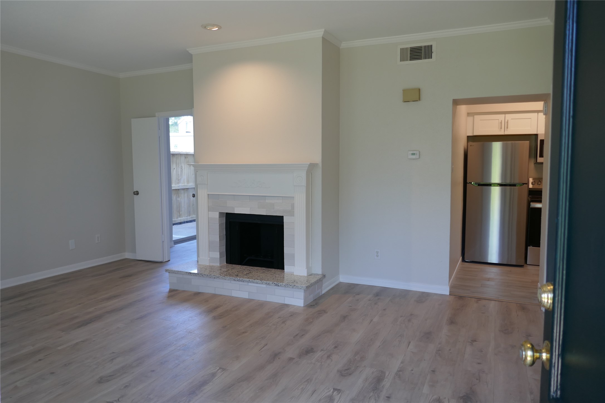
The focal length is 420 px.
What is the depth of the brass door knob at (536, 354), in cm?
96.6
